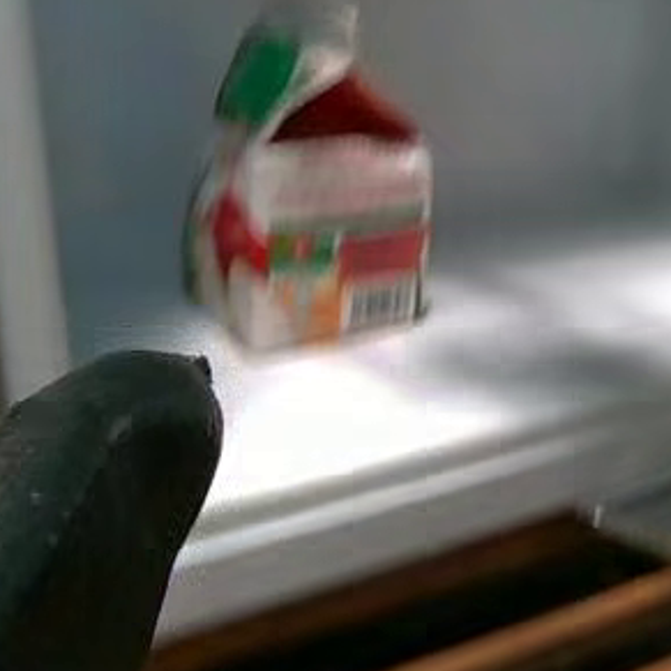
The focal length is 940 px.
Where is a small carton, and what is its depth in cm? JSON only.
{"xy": [312, 210], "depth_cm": 32.1}
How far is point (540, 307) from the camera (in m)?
0.366
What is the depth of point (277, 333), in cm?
32.5
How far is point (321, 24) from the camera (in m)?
0.318
